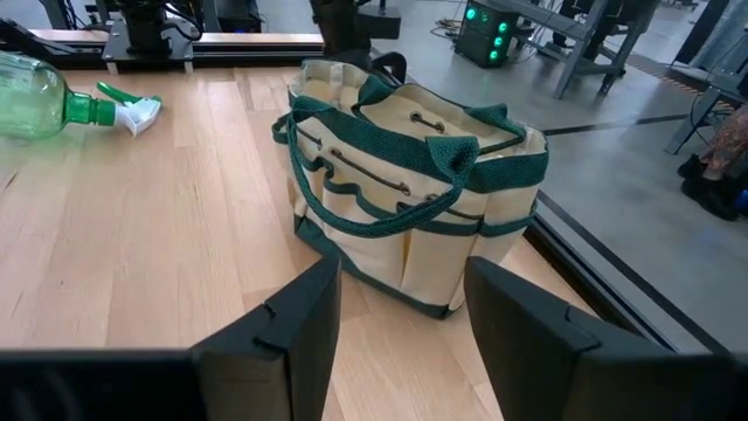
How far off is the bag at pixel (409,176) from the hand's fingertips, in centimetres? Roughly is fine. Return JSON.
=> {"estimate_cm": 13}
